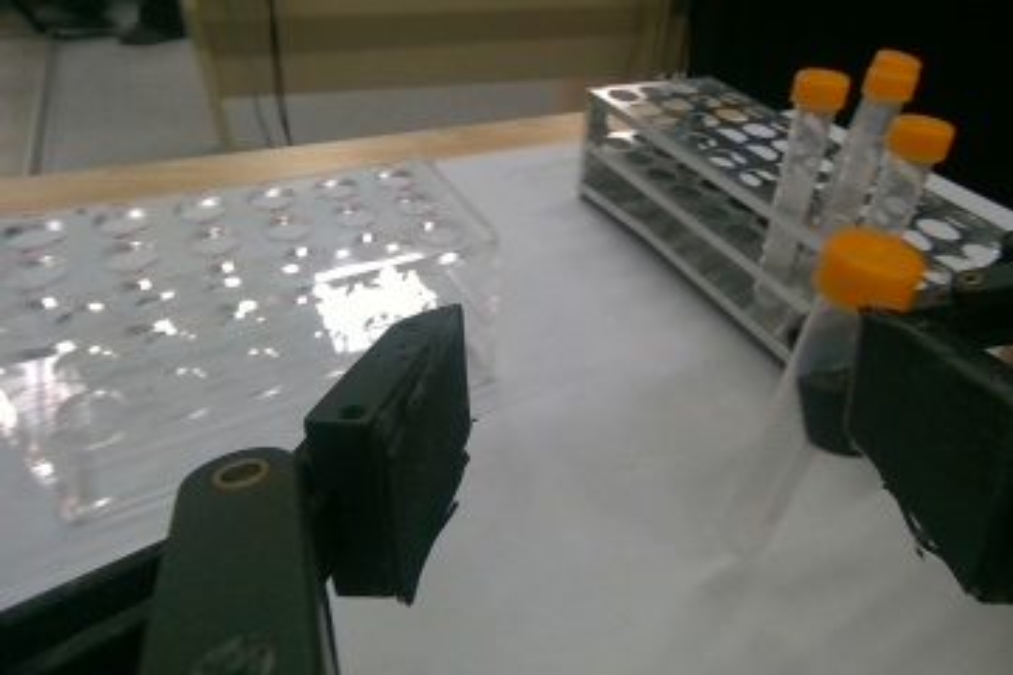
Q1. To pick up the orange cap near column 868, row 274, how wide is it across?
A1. About 20 millimetres.

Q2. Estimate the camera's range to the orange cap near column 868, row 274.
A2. About 126 millimetres.

